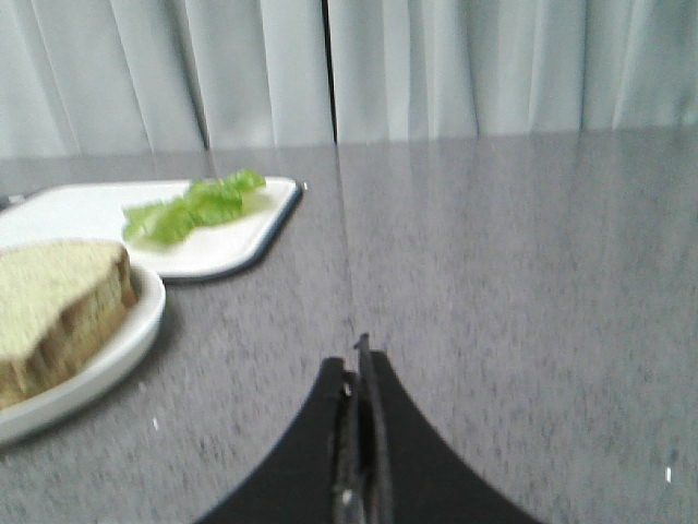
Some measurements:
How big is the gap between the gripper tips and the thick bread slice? 25.3 cm
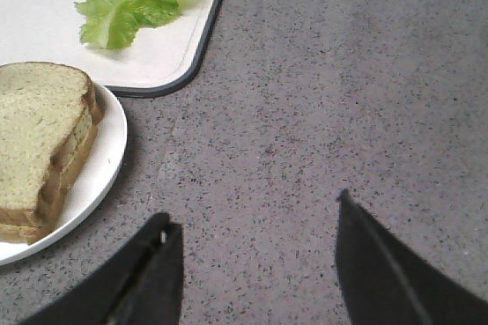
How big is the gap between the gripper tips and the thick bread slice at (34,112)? 27.5 cm
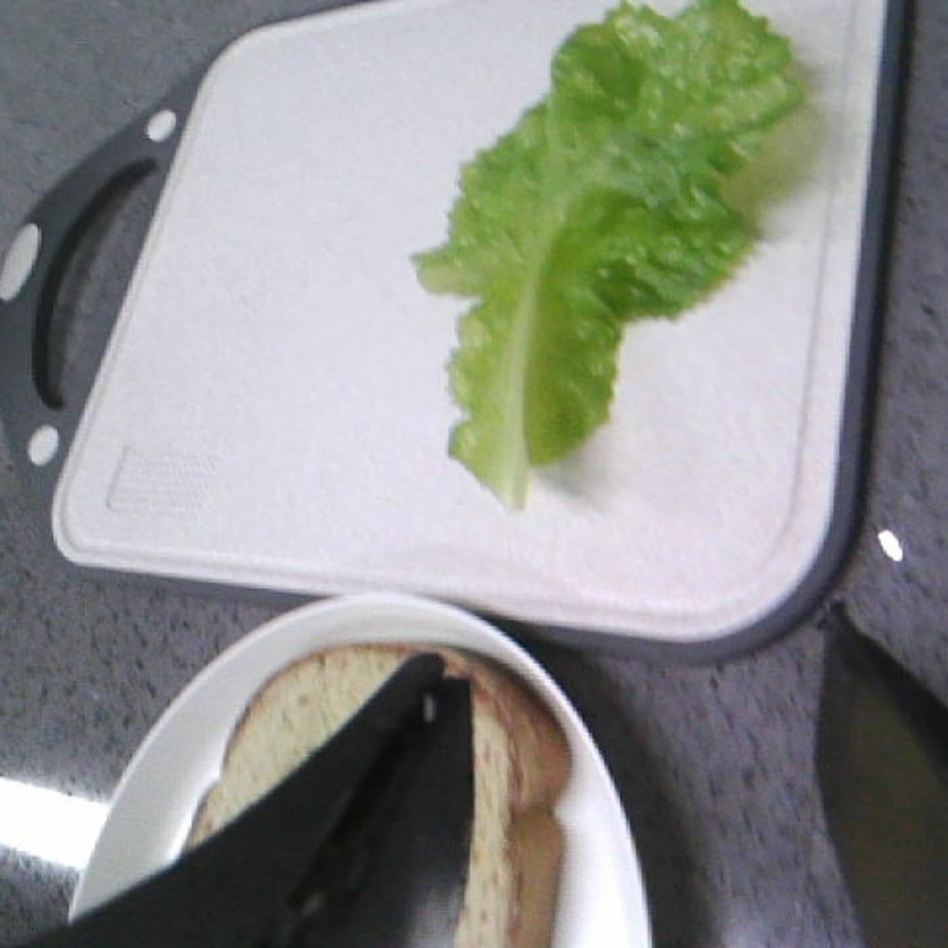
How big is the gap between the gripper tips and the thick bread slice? 17.2 cm
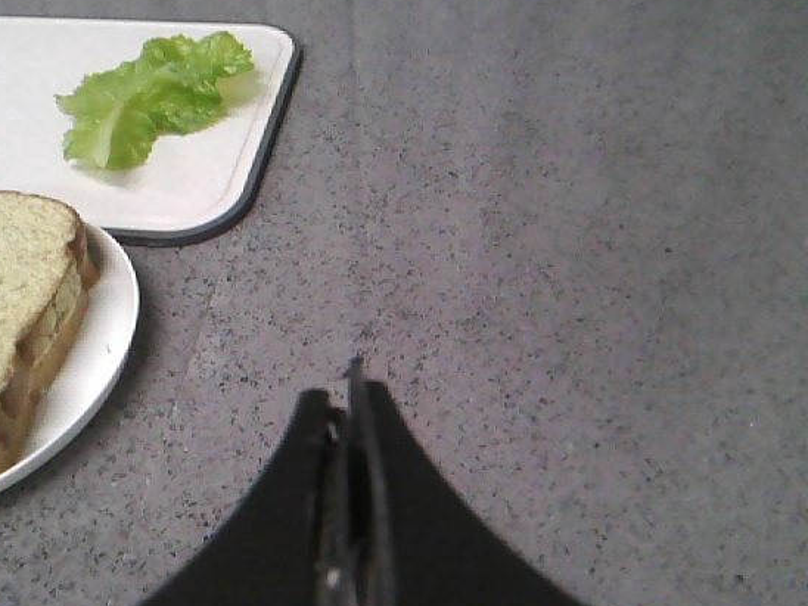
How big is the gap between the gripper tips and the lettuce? 40.0 cm
